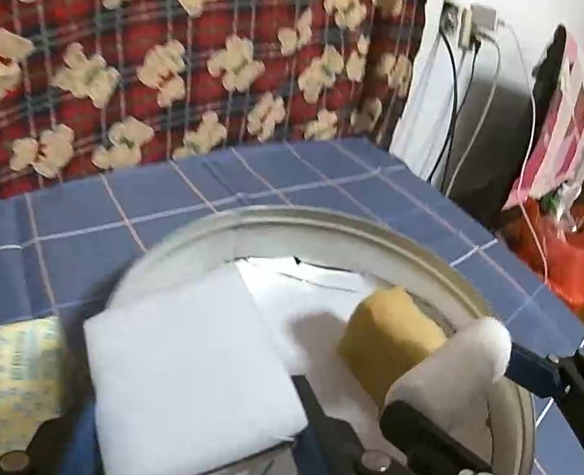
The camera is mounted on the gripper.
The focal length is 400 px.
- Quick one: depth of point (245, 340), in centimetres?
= 10.5
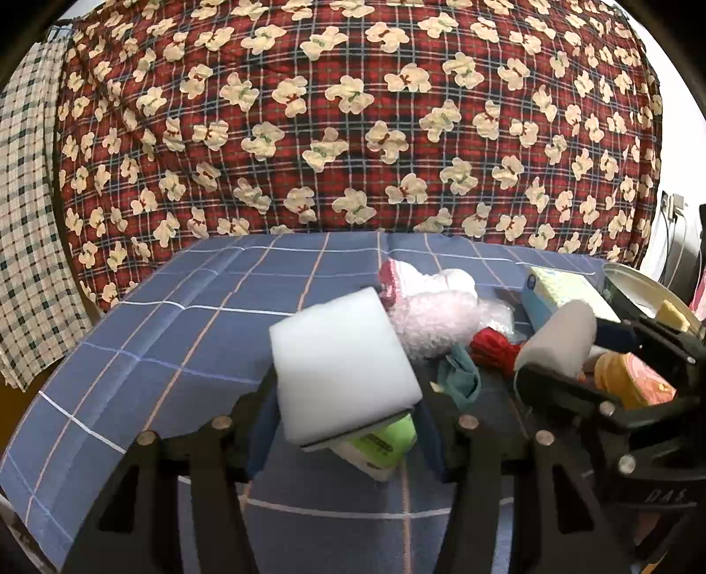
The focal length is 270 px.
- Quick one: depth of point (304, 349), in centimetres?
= 10.9
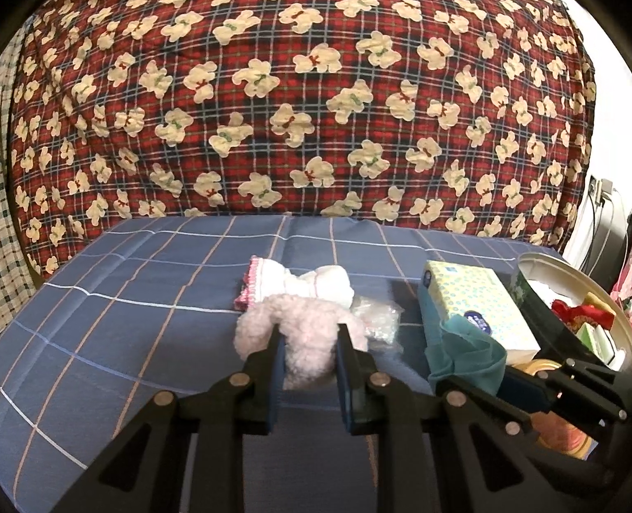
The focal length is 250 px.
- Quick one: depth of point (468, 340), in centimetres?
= 10.6
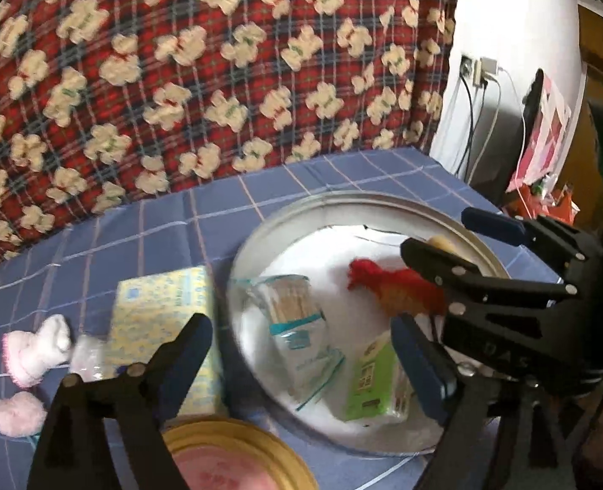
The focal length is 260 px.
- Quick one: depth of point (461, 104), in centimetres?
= 58.6
